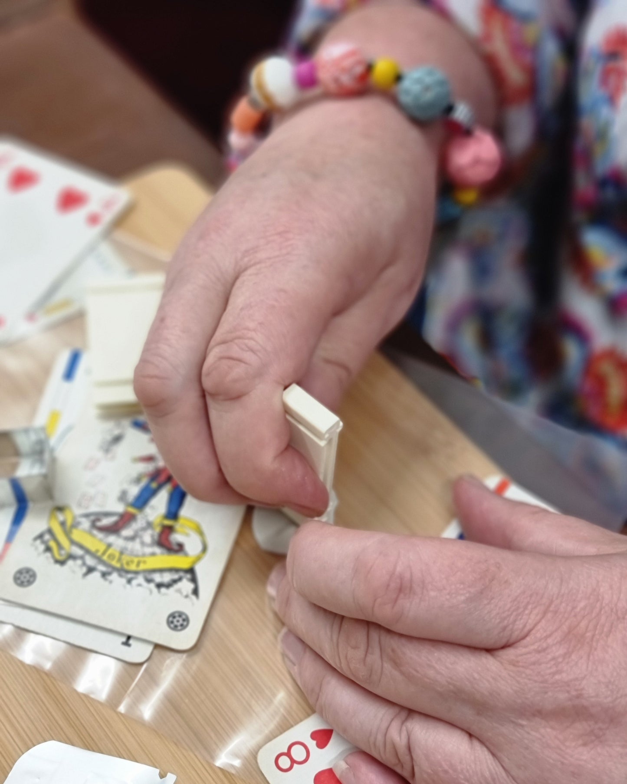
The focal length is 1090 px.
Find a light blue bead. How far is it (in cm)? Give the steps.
Location: (424, 93)
Endpoints: (423, 67), (425, 121)
Size in pixels = √((425 - 423)² + (121 - 67)²) = 54 px
True size ≈ 1.5 cm
Distance from the camera = focal length × true size / size in pixels = 1090 × 1.5 / 54 = 30.3 cm
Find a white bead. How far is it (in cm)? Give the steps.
Location: (274, 83)
Endpoints: (266, 60), (283, 108)
Size in pixels = √((283 - 266)² + (108 - 60)²) = 51 px
True size ≈ 1.4 cm
Distance from the camera = focal length × true size / size in pixels = 1090 × 1.4 / 51 = 29.9 cm
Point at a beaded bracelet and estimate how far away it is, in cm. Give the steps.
Location: (356, 78)
Endpoints: (251, 78), (495, 140)
Size in pixels = √((495 - 251)² + (140 - 78)²) = 252 px
True size ≈ 7.0 cm
Distance from the camera = focal length × true size / size in pixels = 1090 × 7.0 / 252 = 30.3 cm
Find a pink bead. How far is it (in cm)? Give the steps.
Location: (473, 159)
Endpoints: (451, 179), (495, 140)
Size in pixels = √((495 - 451)² + (179 - 140)²) = 59 px
True size ≈ 1.7 cm
Distance from the camera = focal length × true size / size in pixels = 1090 × 1.7 / 59 = 31.4 cm
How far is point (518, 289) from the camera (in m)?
0.342
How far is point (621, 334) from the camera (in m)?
0.312
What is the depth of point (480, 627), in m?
0.227
